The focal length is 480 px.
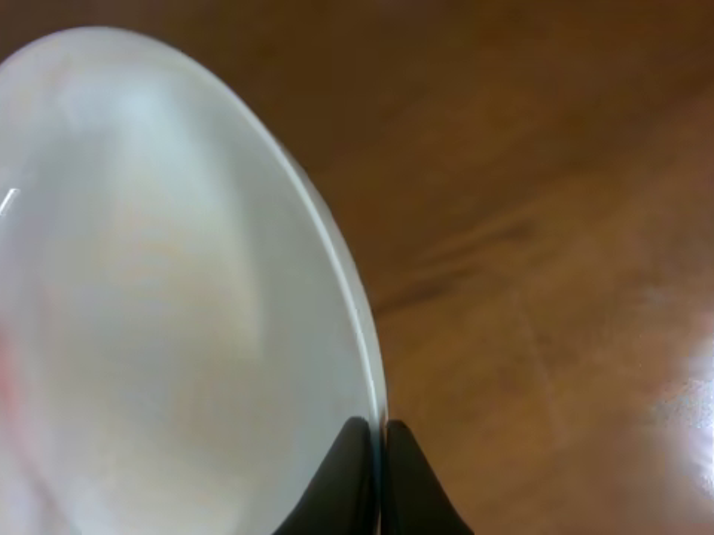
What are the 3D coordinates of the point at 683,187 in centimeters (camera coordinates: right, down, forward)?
(15.5, -3.8, 22.2)

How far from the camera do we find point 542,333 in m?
0.231

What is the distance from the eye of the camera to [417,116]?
0.779 feet

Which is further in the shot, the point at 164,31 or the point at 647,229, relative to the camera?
the point at 164,31

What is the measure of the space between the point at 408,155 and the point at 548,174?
0.068m

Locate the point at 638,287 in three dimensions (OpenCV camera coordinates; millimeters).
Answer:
(135, 10, 225)

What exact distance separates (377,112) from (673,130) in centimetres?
14.2

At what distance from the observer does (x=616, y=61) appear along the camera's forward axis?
0.225m

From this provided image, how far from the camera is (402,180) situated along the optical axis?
0.239 metres

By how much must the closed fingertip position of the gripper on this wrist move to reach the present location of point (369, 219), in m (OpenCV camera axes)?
(0.003, -0.059, 0.146)

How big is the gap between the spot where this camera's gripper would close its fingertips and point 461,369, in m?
0.150

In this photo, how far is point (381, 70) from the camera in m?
0.240

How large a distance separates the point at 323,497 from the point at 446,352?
0.593 ft

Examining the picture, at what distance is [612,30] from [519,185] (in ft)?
0.282

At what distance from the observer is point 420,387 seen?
23.9 centimetres

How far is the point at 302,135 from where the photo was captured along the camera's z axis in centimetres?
24.5

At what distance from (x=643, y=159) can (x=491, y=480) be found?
0.172 m

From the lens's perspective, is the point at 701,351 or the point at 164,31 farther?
the point at 164,31

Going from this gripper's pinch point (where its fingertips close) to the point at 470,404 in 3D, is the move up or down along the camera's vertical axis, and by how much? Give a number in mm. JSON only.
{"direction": "down", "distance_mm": 33}

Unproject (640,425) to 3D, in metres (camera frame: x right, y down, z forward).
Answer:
(0.137, 0.076, 0.226)

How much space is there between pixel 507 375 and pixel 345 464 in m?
0.179

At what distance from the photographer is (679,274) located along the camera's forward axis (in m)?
0.223

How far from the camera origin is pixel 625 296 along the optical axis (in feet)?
0.741

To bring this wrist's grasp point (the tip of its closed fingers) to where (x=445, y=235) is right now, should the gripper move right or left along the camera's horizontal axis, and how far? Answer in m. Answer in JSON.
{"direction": "right", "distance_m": 0.040}

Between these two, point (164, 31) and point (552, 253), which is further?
point (164, 31)
